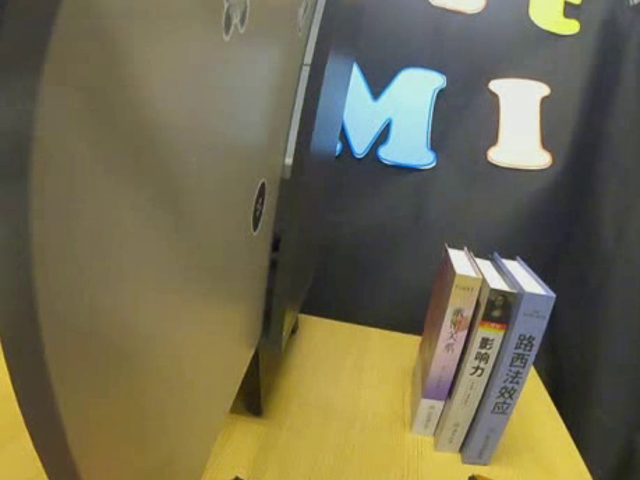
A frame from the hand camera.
| distance from camera to the spot at x=573, y=136 | 964 millimeters |
| the spot at x=573, y=136–the spot at x=385, y=426 distance | 920 millimeters |
| closer: the spot at x=407, y=193 or the spot at x=558, y=433 | The spot at x=558, y=433 |
| the spot at x=385, y=426 z-depth | 499 millimeters |
| the spot at x=407, y=193 to the spot at x=520, y=136 straight line | 334 millimeters |
| foreground pick, the spot at x=614, y=367 vs the spot at x=531, y=412 | The spot at x=531, y=412 |
| the spot at x=614, y=367 to the spot at x=558, y=433 dist | 354 millimeters |
| depth at the spot at x=520, y=136 | 973 millimeters |
